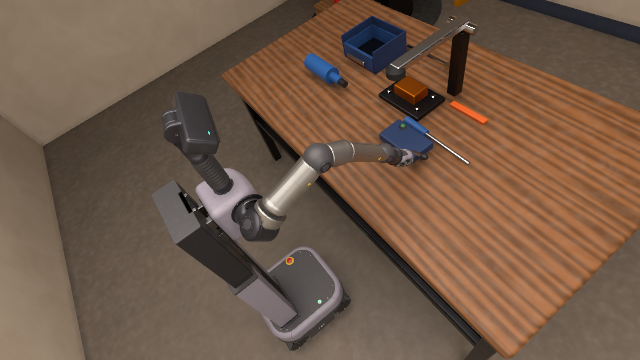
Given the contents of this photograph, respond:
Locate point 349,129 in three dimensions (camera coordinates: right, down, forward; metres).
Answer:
(0.138, -0.236, 1.580)

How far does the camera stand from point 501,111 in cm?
144.3

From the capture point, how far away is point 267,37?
3.841 m

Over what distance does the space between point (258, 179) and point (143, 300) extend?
3.752 ft

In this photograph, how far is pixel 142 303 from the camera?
226.2 cm

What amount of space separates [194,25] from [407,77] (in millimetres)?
3119

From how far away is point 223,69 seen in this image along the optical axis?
3667mm

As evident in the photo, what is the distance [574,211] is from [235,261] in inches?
45.75

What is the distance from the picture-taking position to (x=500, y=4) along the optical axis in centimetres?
323.7

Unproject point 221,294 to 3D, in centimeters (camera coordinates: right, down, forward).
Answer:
(-63.4, 73.6, 217.2)

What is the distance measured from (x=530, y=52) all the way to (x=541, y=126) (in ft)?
6.108

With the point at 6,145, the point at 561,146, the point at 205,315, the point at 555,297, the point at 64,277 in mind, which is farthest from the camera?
the point at 6,145

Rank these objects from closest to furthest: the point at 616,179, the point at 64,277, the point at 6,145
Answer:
the point at 616,179
the point at 64,277
the point at 6,145

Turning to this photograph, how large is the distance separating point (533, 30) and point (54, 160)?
468.5 centimetres

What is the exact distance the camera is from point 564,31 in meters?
2.837

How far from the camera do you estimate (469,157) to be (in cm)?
134.8

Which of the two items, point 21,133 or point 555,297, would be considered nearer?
point 555,297

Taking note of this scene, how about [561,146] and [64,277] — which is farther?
[64,277]

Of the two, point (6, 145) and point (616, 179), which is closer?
point (616, 179)

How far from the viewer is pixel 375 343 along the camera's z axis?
5.945 ft

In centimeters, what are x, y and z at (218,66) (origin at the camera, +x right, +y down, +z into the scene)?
(-111.9, -125.1, 372.3)

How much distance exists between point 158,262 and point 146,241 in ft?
0.787

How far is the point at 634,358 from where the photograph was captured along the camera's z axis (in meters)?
1.541
